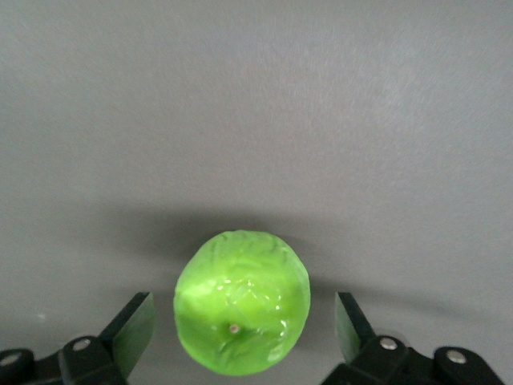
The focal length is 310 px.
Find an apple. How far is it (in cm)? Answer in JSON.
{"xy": [241, 304], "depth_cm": 12.7}
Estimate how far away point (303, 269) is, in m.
0.156
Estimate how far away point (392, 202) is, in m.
0.187
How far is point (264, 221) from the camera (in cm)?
19.5
